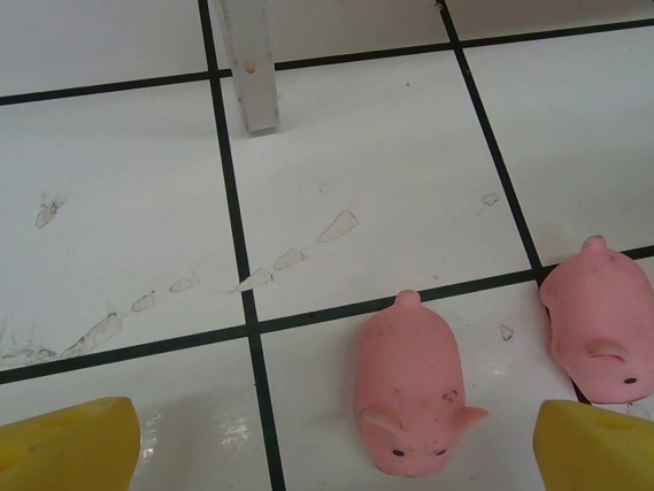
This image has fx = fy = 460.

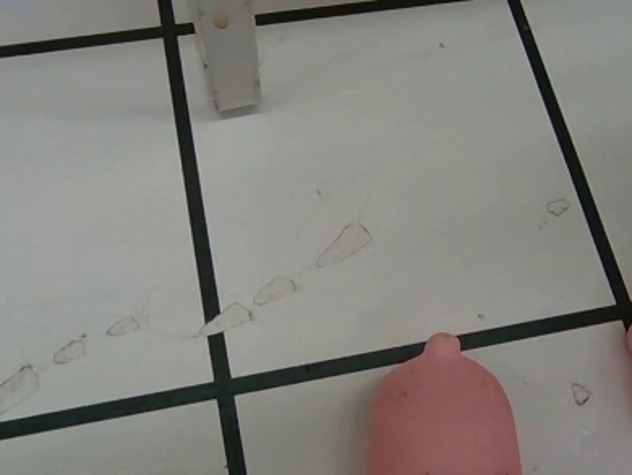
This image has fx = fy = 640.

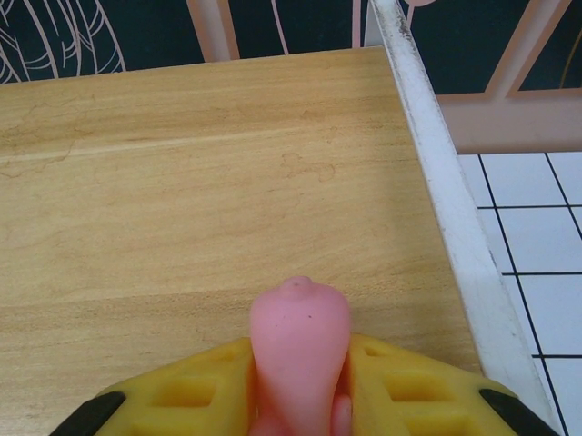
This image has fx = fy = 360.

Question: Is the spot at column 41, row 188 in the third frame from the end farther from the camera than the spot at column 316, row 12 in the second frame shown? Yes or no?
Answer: No

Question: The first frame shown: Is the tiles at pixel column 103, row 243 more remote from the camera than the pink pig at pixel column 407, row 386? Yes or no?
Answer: Yes

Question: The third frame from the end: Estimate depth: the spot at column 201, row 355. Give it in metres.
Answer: 0.142

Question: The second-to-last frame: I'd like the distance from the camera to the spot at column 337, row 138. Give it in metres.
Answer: 0.171

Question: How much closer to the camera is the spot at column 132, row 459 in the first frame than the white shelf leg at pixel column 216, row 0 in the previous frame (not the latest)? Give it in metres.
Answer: 0.041

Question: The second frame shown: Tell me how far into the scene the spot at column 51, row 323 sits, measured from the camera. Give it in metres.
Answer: 0.148

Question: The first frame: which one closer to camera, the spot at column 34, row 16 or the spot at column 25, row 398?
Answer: spot at column 25, row 398

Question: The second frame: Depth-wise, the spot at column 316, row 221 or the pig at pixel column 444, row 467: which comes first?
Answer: pig at pixel column 444, row 467

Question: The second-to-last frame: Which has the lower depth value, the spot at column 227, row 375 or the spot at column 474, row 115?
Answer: spot at column 227, row 375

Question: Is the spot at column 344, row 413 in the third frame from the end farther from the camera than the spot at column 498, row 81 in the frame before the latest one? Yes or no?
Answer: No

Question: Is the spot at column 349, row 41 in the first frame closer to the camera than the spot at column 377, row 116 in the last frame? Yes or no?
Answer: No

